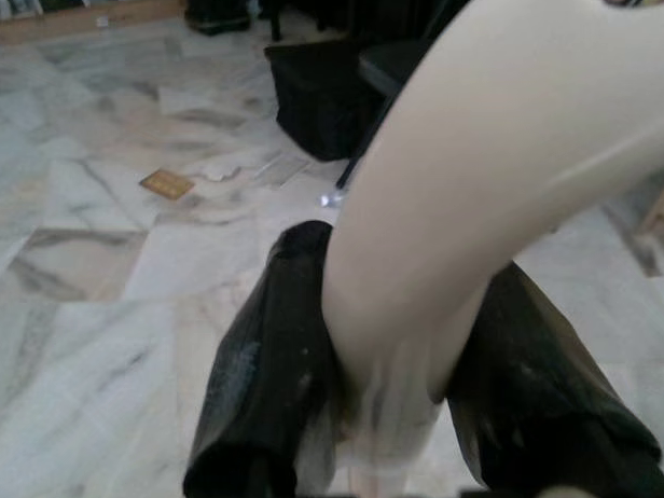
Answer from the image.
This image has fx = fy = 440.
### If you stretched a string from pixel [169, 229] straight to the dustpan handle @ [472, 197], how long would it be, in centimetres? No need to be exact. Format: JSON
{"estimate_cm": 118}

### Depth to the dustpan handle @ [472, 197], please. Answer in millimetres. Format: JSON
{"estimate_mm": 69}

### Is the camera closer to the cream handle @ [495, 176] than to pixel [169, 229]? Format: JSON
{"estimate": true}

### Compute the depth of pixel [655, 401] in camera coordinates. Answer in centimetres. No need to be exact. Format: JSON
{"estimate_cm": 83}

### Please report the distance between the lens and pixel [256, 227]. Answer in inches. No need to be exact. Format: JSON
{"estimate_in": 46}

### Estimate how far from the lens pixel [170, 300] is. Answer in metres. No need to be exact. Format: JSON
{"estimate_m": 0.99}

